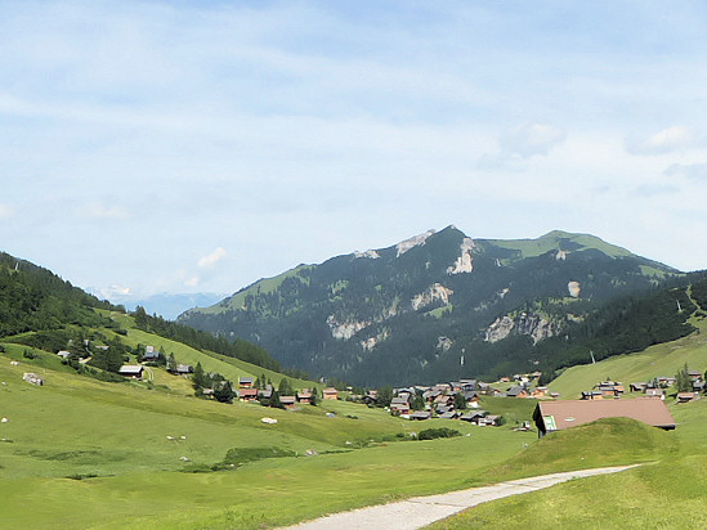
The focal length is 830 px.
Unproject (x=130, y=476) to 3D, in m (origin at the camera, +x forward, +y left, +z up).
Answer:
(77.03, 19.78, -19.24)

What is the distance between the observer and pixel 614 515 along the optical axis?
3366 cm

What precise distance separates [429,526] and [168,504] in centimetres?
3493

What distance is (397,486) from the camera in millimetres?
63544

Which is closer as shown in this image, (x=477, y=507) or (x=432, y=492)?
(x=477, y=507)

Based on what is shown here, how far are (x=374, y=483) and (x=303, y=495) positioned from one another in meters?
12.7

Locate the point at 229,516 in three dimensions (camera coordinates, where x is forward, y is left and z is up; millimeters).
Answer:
(41294, 5859, -12383)

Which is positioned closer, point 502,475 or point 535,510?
point 535,510

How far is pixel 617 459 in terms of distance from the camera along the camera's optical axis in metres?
75.4

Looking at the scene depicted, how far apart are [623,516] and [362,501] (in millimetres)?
17366

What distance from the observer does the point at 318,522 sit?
38.8 m

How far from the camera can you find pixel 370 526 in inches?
1491

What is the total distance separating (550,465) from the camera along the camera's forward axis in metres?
72.9

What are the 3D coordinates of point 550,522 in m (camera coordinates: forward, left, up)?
(33.53, -8.26, -10.67)

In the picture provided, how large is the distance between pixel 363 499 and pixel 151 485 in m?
31.6

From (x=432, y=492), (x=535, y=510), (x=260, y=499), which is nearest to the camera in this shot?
(x=535, y=510)

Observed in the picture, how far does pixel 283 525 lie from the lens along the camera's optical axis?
3787cm

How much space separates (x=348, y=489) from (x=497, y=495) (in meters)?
21.0

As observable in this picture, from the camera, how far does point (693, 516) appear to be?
30.5 meters

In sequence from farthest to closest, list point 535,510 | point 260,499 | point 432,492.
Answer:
point 260,499
point 432,492
point 535,510

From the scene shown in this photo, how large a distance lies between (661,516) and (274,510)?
20592mm

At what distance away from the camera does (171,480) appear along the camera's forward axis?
7593cm

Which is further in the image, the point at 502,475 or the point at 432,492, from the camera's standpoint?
the point at 502,475
